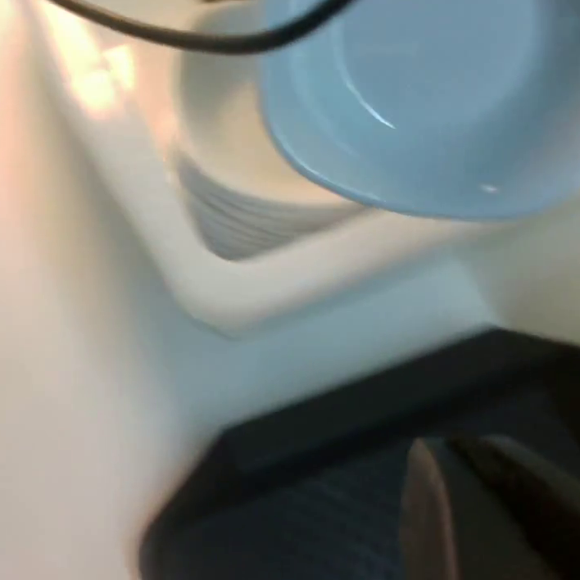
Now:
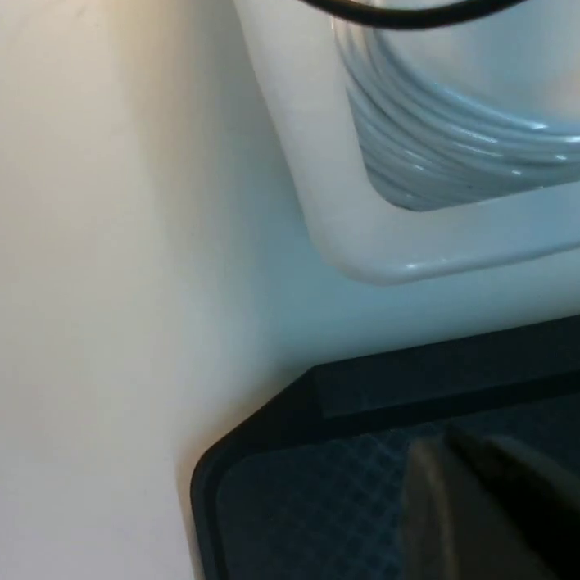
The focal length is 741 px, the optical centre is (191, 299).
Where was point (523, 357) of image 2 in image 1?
[395, 391]
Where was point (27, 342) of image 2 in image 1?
out of view
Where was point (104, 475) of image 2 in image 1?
[53, 565]
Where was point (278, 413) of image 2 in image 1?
[200, 477]
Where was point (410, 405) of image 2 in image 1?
[311, 451]
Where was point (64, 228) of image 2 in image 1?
out of view
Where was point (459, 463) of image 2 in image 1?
on the gripper
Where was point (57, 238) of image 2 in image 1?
out of view
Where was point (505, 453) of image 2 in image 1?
on the gripper
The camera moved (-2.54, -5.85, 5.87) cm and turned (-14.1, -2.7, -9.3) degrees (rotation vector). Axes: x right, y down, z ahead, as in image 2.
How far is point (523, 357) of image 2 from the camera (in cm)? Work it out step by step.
In image 1: (395, 391)
Lens distortion: small
Corrected for the turn = (395, 391) rotated by (14.1, 2.7, 9.3) degrees = (429, 244)
Shift in y = 244 - 357 = -113 px
Pixels from centre = 244 - 299 = -55 px
Depth = (focal length * move down - pixels from centre * move ahead) / shift = (741 * (-5.85) - (-55) * 5.87) / (-113) = (-4334.85 - (-322.85)) / (-113) = -4012 / (-113) = 35.5 cm
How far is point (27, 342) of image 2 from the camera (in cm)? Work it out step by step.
In image 1: out of view, so can't triangulate
Depth ≈ 38.2 cm
